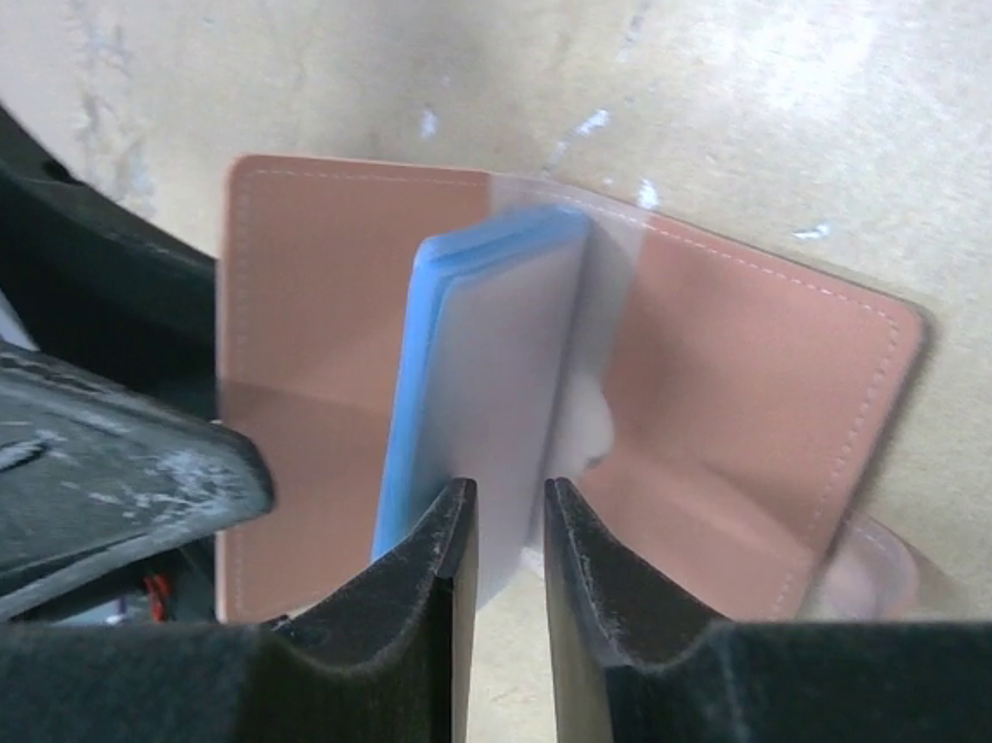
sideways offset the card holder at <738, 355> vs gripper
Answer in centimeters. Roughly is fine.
right 5
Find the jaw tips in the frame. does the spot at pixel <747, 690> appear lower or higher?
lower
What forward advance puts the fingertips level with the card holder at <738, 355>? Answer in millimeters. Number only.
25
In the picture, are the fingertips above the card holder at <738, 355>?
no
